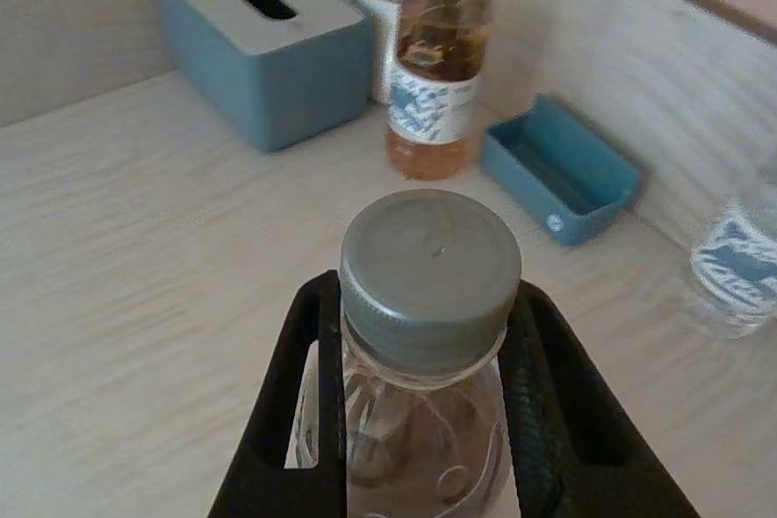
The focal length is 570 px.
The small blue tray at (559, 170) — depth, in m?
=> 0.446 m
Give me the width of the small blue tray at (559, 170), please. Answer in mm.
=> 77 mm
